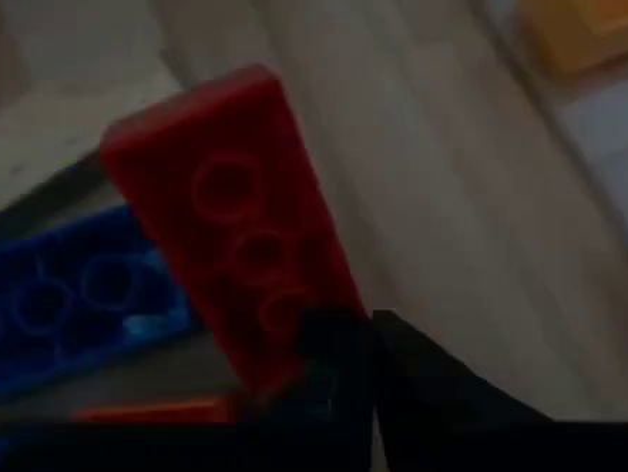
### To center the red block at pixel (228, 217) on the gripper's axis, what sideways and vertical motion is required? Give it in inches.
1.1 in to the left and 1.3 in up, then it's aligned.

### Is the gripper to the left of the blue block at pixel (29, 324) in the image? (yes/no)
No

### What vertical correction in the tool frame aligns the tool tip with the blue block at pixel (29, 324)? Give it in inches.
Approximately 0.1 in up.

